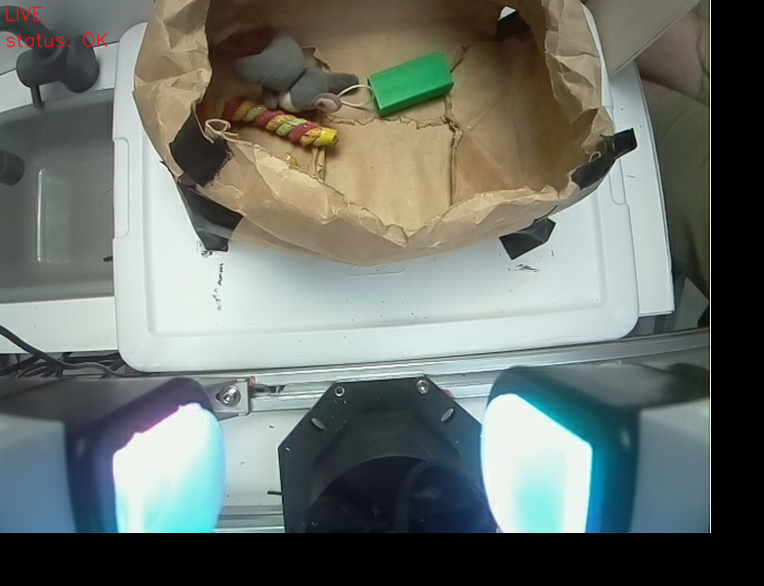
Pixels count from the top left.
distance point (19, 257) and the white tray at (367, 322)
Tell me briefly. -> Around 29.3 cm.
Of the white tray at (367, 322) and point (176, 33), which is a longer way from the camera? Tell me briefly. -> I think the white tray at (367, 322).
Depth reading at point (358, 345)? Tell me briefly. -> About 27.4 cm.
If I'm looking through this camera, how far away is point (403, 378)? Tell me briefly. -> I'd estimate 25.3 cm.
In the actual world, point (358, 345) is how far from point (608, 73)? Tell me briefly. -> Somewhere around 30.6 cm.
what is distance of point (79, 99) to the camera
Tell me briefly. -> It's about 29.1 cm away.
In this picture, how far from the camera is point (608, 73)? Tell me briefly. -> Close to 28.3 cm.
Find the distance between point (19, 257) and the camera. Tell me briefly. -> About 28.6 cm from the camera.
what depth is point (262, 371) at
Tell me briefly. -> The depth is 27.4 cm.
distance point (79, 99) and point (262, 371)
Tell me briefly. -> It's about 27.5 cm.
